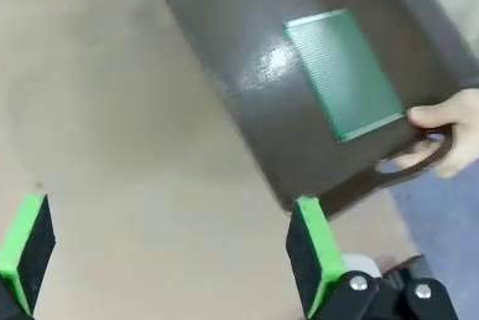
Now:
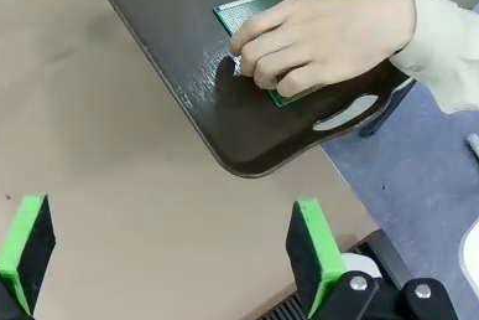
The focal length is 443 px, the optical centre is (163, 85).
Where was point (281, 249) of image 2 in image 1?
hidden
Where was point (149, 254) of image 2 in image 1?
[182, 260]
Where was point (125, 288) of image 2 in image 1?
[153, 294]
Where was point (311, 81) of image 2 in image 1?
moved
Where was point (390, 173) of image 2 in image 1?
[417, 182]
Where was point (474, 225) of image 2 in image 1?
out of view
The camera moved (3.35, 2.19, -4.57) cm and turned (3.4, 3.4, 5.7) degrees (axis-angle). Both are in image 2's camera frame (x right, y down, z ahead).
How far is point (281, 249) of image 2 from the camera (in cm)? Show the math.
In image 1: hidden, so can't triangulate
Depth by eye ≈ 54.2 cm
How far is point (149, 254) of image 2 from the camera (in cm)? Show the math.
In image 1: (182, 260)
Lens distortion: too large to triangulate
Depth by eye ≈ 53.0 cm
